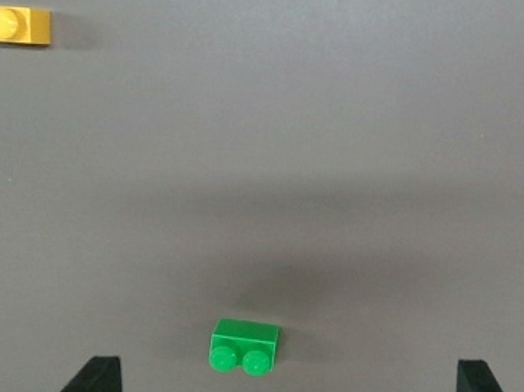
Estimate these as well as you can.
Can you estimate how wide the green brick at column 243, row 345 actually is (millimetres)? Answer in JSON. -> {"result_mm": 64}
